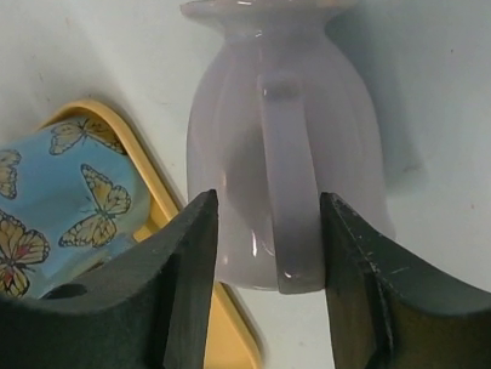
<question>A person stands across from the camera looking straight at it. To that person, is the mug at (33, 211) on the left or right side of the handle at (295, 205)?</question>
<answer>right</answer>
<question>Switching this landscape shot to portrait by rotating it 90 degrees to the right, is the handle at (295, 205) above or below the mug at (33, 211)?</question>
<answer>below</answer>
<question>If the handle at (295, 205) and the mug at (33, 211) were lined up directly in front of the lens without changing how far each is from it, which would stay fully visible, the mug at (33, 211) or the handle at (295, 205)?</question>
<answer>the handle</answer>
